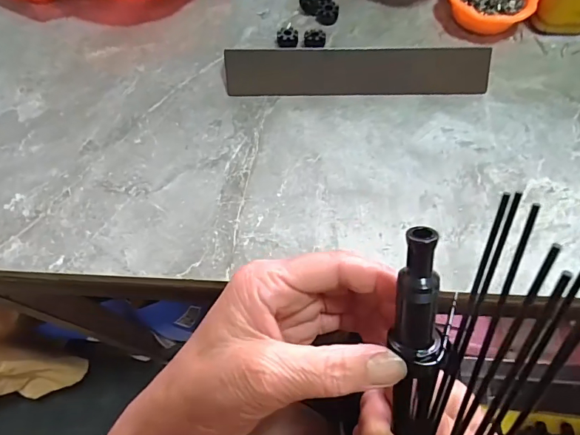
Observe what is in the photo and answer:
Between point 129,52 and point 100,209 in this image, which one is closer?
point 100,209

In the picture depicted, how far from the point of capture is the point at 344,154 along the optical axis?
33.7cm

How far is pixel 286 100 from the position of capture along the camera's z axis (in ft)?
1.183

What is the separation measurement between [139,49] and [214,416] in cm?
32.7

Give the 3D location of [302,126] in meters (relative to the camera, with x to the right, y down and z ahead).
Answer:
(0.011, -0.074, 0.349)

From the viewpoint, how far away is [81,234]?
312mm

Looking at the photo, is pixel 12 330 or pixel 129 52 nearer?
pixel 129 52

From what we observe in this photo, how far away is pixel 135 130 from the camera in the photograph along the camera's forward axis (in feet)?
1.147

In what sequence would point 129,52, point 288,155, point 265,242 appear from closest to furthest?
1. point 265,242
2. point 288,155
3. point 129,52

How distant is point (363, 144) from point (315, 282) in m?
0.165

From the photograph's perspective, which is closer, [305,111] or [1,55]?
[305,111]

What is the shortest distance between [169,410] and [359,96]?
0.912ft

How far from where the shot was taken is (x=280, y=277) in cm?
20.7

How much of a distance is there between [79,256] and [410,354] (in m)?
0.233

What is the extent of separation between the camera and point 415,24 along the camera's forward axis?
400mm

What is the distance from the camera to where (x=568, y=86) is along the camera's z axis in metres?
0.366

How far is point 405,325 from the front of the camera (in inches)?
7.73

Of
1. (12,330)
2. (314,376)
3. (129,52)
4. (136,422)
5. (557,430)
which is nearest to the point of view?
(314,376)

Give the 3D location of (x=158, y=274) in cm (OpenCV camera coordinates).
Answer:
(-9.1, 4.0, 29.6)

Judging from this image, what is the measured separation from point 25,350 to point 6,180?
59.1 cm

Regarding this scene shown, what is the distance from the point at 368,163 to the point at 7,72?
328mm

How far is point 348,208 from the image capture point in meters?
0.318

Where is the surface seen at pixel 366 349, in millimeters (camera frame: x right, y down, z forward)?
(36, 61, 199)
